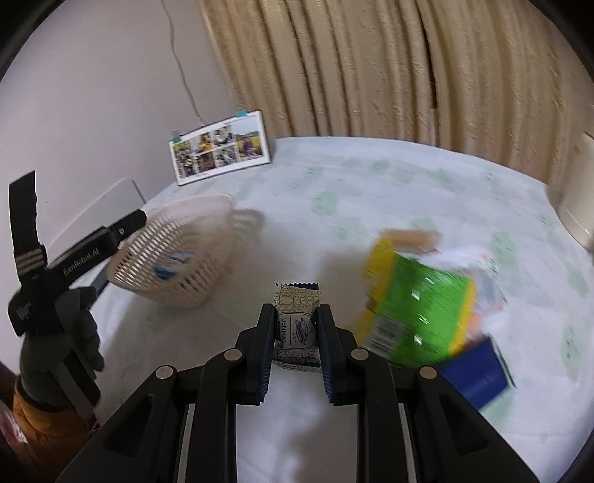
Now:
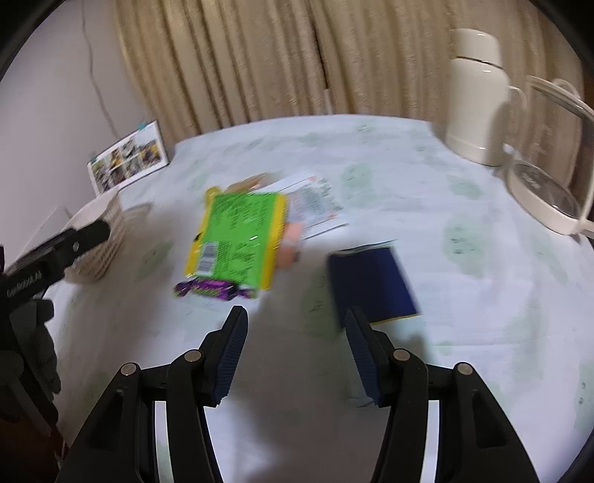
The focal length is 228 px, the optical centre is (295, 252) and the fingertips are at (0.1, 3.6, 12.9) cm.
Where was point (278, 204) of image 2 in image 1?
[471, 292]
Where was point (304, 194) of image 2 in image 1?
[480, 276]
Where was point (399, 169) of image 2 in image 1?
[533, 248]
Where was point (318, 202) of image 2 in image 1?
[491, 288]
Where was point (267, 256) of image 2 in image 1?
[451, 351]
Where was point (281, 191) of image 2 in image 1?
[459, 267]
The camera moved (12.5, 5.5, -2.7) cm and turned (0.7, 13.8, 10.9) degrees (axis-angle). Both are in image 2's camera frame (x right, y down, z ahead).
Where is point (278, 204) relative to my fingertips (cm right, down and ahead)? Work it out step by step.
Match in image 1: (471, 292)
Lens distortion: too large to triangulate
Depth ≈ 20.5 cm
Right of the camera = (x − centre x) × depth / focal length = (278 − 295) × 20.5 / 228 = -1.5 cm
Down from the camera = (y − centre y) × depth / focal length = (204 − 252) × 20.5 / 228 = -4.3 cm
Offset = (right, down, depth) − fingertips = (-1.5, -4.3, 20.5) − (0.1, 3.6, 12.9) = (-1.6, -7.9, 7.6) cm
Between the fingers? no
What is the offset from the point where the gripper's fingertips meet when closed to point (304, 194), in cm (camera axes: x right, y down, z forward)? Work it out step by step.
Match in image 1: (480, 276)
Lens distortion: too large to triangulate
Depth ≈ 23.0 cm
Right of the camera = (x − centre x) × depth / focal length = (304 − 295) × 23.0 / 228 = 0.9 cm
Down from the camera = (y − centre y) × depth / focal length = (194 − 252) × 23.0 / 228 = -5.9 cm
Offset = (right, down, depth) − fingertips = (0.9, -5.9, 23.0) − (0.1, 3.6, 12.9) = (0.8, -9.5, 10.1) cm
Between the fingers? no
